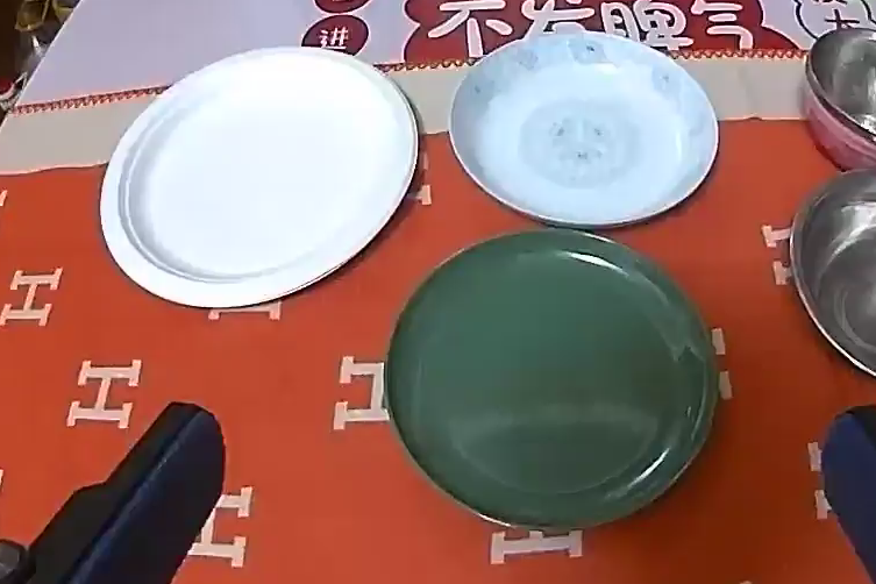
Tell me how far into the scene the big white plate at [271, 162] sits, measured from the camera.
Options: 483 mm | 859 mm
483 mm
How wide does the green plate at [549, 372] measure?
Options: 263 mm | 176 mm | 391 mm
176 mm
